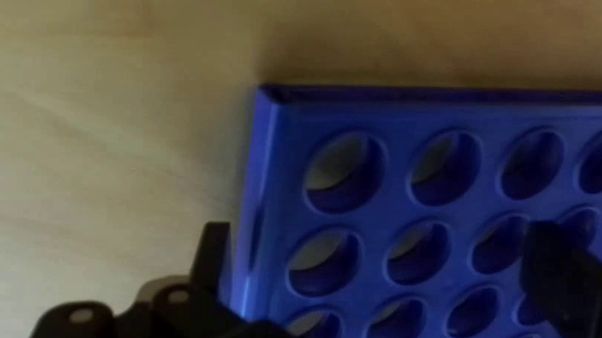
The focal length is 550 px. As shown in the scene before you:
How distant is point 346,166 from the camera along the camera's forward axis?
0.16 meters

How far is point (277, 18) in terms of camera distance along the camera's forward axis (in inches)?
5.24

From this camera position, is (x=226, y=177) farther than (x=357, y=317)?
No

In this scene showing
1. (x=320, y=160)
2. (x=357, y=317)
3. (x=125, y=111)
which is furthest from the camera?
(x=357, y=317)

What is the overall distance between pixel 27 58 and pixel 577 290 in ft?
0.45

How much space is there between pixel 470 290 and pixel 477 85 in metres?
0.07

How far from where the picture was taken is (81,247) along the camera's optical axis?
0.512ft

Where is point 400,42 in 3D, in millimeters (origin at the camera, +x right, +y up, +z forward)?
(27, 34, 151)

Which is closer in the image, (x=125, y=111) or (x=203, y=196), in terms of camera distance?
(x=125, y=111)

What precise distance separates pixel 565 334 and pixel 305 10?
0.10 metres

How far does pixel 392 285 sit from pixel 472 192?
0.04 meters

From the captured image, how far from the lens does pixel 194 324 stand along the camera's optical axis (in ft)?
0.34

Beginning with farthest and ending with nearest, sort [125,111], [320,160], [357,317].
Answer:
[357,317] → [320,160] → [125,111]

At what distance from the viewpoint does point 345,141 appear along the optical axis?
156 mm

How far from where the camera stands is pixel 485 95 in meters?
0.17

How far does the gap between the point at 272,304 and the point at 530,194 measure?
0.09 meters

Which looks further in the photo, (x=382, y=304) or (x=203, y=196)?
(x=382, y=304)

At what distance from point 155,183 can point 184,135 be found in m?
0.02

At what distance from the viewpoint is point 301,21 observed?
136 mm

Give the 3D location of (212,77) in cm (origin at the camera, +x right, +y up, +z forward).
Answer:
(-2.2, 2.3, 13.7)

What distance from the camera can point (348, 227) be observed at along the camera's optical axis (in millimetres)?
161

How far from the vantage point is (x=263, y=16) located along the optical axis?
0.431 feet

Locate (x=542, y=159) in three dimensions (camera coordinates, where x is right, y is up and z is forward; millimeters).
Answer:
(80, 3, 186)
